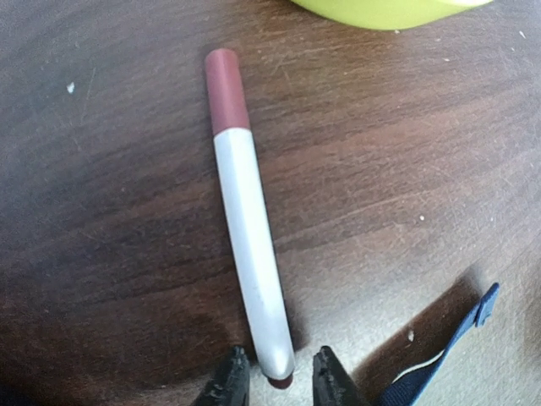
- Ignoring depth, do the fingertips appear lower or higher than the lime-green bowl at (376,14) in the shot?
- In the shot, the fingertips appear lower than the lime-green bowl at (376,14).
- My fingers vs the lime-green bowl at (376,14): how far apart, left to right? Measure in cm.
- 3.2cm to the right.
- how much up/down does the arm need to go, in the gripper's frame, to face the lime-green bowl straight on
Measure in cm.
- The lime-green bowl is 11.6cm up.
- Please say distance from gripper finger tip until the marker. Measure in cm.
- The fingertips are 4.6cm from the marker.
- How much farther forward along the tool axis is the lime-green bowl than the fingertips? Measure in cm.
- Looks like 3.3cm.
